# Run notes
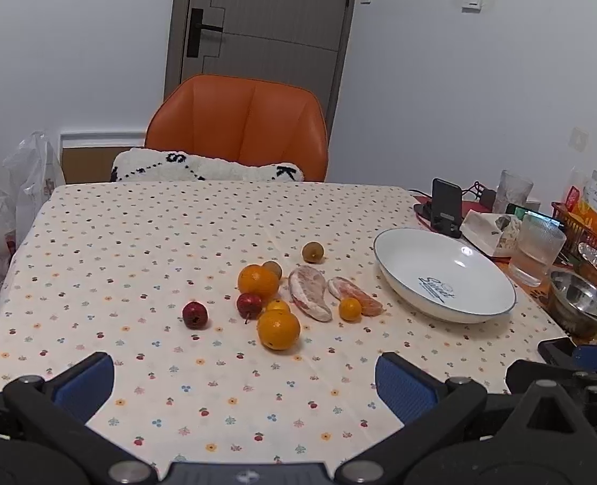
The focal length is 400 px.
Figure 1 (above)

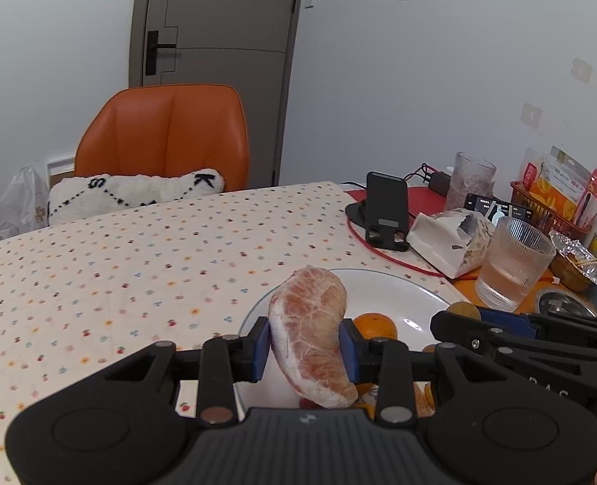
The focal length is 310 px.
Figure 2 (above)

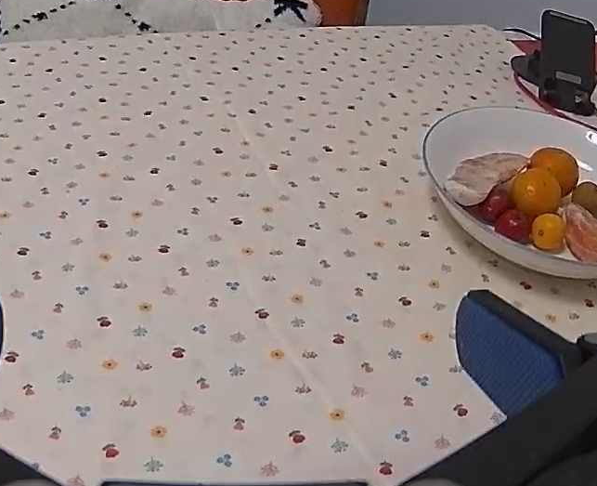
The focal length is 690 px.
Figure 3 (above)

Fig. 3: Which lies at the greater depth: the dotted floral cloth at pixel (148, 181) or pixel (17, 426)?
the dotted floral cloth at pixel (148, 181)

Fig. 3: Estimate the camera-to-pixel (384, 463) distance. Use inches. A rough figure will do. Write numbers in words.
thirteen inches

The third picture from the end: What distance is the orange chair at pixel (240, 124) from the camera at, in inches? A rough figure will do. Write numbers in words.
forty-one inches

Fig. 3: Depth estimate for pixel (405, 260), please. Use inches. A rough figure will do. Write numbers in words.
eighteen inches

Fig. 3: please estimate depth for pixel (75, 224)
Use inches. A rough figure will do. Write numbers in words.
seventeen inches

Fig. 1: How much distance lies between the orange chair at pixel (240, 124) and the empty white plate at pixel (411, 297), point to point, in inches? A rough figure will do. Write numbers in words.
thirty inches

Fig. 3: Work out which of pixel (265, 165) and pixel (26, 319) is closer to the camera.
pixel (26, 319)

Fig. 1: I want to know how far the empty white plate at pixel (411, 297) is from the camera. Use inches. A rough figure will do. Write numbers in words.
seventeen inches

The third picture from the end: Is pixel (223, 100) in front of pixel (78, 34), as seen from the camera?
yes

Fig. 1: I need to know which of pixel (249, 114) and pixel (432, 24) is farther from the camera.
pixel (432, 24)

